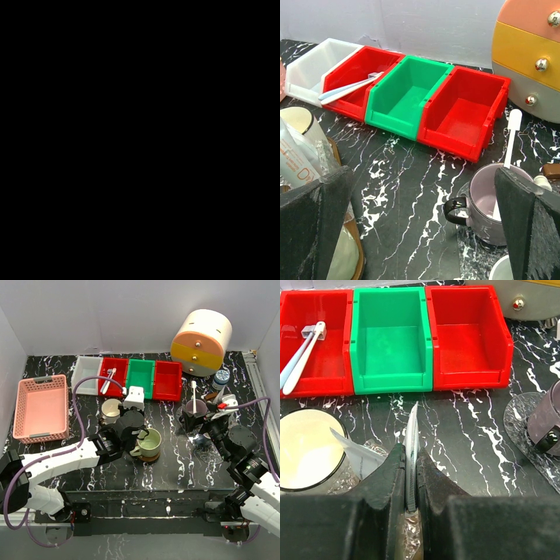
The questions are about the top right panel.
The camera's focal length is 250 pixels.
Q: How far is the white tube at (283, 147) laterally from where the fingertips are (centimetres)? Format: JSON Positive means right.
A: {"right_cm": -14.8}
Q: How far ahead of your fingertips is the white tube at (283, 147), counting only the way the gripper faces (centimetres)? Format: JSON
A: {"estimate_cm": 8.2}
